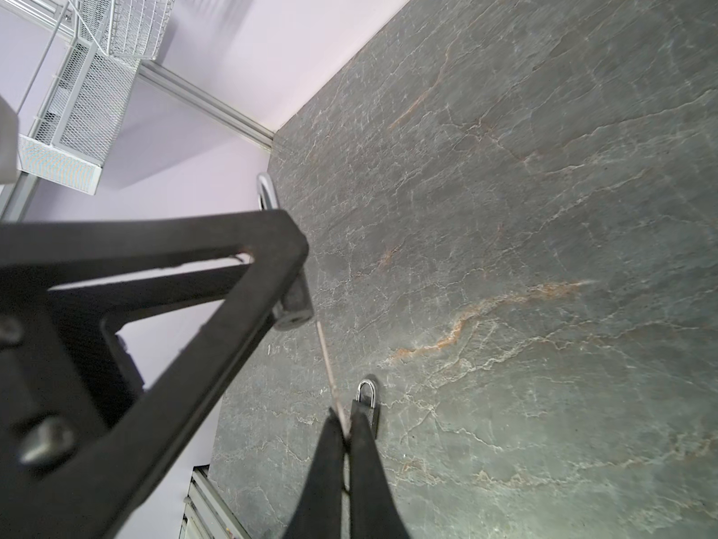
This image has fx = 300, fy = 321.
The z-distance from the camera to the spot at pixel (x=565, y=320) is 21 centimetres.
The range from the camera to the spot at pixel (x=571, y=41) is 24 centimetres.
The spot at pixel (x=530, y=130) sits 25 centimetres from the camera.
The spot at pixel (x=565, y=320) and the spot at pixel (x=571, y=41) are 21 centimetres apart.
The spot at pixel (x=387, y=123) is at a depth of 40 centimetres.
